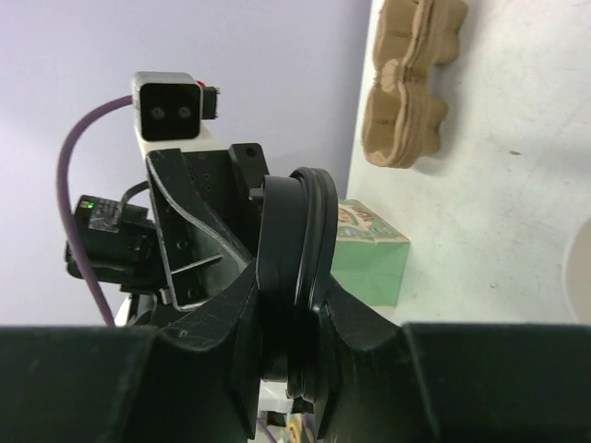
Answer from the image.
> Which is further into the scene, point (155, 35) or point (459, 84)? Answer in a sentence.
Of point (155, 35) and point (459, 84), the camera is farther from point (155, 35).
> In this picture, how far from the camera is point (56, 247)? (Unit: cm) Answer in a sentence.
From where the picture was taken, point (56, 247) is about 71.1 cm away.
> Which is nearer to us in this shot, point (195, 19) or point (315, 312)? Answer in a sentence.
In this photo, of point (195, 19) and point (315, 312), the one closer to the camera is point (315, 312).
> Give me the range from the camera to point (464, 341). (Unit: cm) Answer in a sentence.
Point (464, 341) has a depth from the camera of 3.3 cm.
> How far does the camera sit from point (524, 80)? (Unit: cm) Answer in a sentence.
The photo places point (524, 80) at a depth of 32.9 cm.
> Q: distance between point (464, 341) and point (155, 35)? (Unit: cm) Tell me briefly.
Straight-line distance, point (464, 341) to point (155, 35): 73.0 cm.
